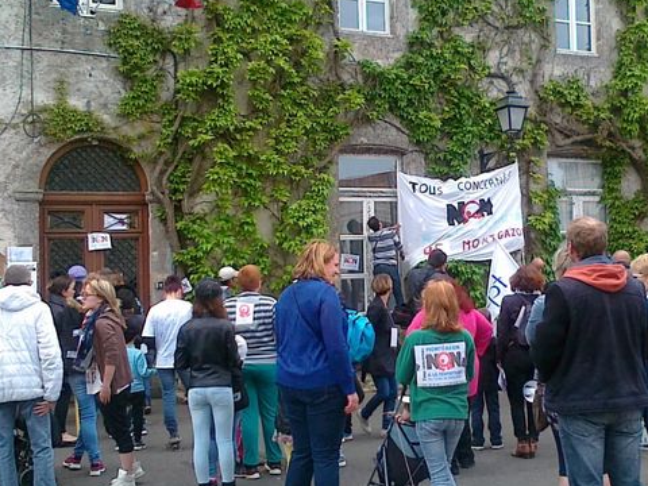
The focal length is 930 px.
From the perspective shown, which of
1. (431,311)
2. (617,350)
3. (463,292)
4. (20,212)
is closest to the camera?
(617,350)

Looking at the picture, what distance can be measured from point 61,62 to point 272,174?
3.29 metres

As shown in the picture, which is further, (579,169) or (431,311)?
(579,169)

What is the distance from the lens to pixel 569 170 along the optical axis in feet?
53.3

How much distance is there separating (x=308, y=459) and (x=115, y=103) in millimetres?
8132

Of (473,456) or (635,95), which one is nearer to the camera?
(473,456)

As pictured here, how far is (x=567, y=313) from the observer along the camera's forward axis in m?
4.81

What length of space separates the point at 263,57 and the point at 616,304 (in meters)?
9.43

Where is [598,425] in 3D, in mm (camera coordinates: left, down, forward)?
(-1440, 958, 4866)

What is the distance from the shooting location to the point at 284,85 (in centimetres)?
1368

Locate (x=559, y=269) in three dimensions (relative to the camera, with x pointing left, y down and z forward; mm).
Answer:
(-1651, 184, 6497)

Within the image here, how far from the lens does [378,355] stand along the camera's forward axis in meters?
9.39

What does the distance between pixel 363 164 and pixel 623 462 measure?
10.0 m

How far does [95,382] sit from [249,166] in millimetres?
5956

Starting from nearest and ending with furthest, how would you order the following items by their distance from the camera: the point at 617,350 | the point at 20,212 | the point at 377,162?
the point at 617,350
the point at 20,212
the point at 377,162

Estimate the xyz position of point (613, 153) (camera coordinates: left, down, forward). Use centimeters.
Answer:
(-508, -158, 1625)

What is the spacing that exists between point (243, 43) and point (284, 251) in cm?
307

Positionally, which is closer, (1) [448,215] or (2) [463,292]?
(2) [463,292]

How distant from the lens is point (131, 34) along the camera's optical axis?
42.3 feet

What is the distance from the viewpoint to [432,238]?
1413 cm

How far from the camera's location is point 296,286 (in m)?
6.19

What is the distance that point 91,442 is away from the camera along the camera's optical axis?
8.16m

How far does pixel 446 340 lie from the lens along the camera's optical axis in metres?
6.00
